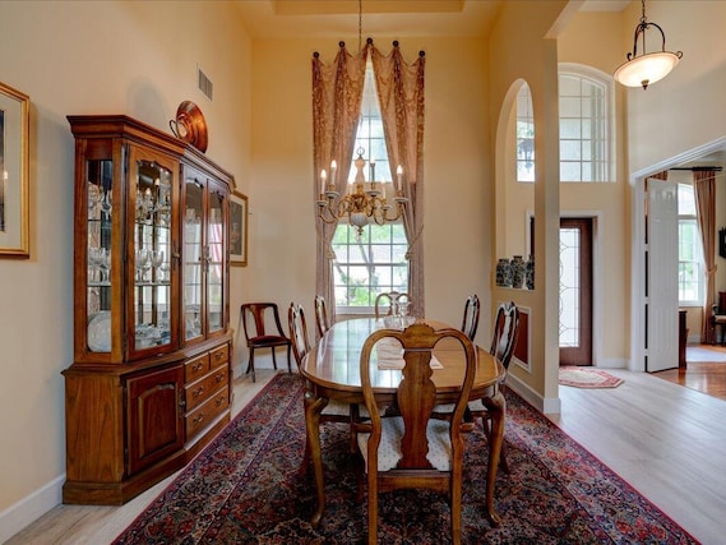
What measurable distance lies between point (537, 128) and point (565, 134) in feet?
6.10

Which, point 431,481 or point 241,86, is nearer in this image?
point 431,481

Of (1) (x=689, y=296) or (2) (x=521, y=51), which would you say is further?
(1) (x=689, y=296)

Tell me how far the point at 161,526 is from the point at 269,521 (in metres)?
0.51

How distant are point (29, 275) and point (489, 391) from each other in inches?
90.9

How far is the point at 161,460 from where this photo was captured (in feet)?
7.25

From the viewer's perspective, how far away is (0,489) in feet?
5.68

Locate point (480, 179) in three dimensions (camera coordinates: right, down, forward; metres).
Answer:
(1.52, -1.20, 4.67)

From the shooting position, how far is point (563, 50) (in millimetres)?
4602

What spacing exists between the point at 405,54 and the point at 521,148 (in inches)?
77.2

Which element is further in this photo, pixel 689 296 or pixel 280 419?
pixel 689 296

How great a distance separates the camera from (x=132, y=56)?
261 cm

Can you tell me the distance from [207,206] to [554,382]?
10.7 feet

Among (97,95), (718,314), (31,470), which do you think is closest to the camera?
(31,470)

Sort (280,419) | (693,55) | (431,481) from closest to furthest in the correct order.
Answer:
(431,481)
(280,419)
(693,55)

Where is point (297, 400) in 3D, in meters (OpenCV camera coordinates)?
(-0.62, 1.23, 3.55)

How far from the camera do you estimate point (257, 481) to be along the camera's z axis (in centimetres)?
215

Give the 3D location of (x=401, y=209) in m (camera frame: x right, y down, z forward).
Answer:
(0.32, -0.51, 2.97)

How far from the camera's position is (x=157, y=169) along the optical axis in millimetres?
2308

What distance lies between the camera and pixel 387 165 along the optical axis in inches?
192

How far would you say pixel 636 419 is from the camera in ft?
9.85

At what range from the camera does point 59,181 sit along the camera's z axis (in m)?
2.02

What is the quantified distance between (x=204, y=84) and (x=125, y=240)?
234cm
